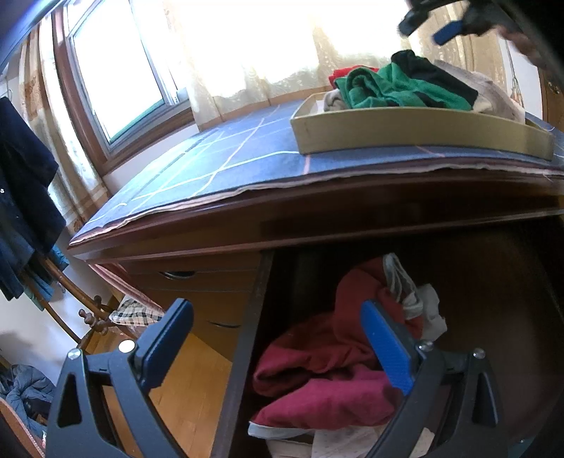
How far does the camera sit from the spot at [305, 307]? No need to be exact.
Roughly 23 centimetres
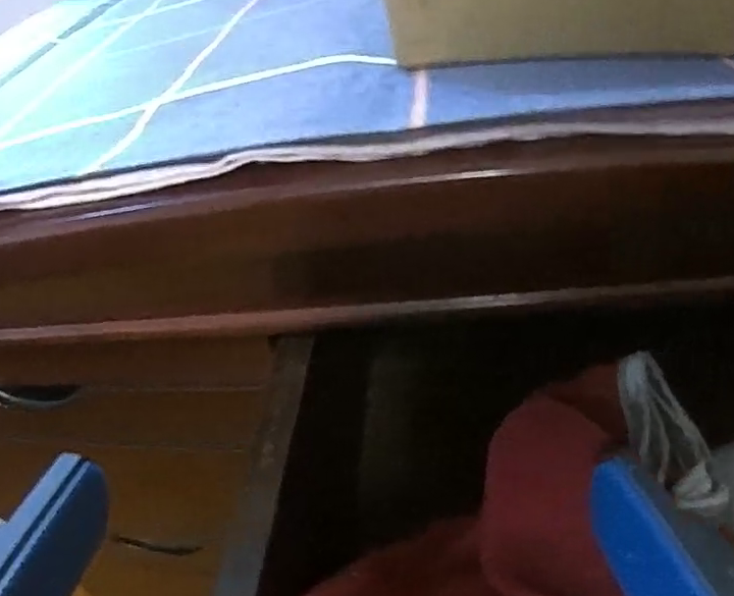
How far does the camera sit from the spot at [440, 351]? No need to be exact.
Roughly 29 centimetres
